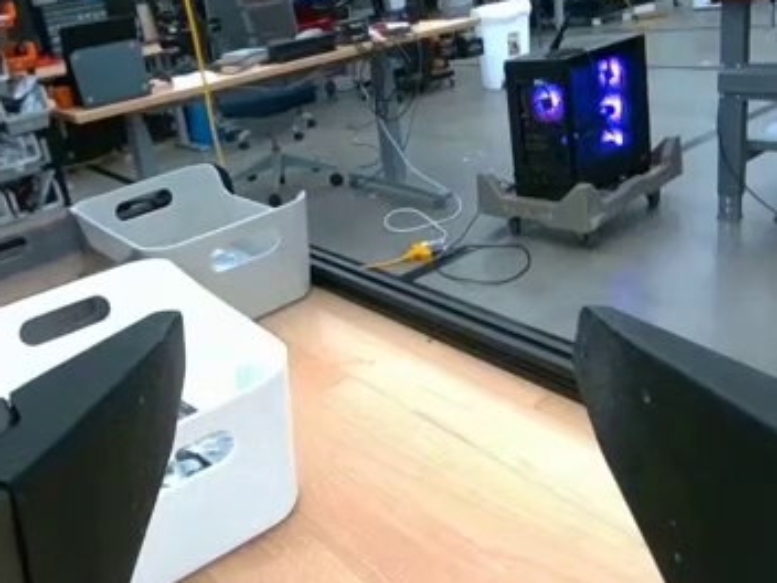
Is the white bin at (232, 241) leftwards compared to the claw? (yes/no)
yes
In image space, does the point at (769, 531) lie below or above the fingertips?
below
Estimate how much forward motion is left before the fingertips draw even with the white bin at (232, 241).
382 mm
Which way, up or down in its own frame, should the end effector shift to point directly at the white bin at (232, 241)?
down
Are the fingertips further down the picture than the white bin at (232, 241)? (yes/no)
yes
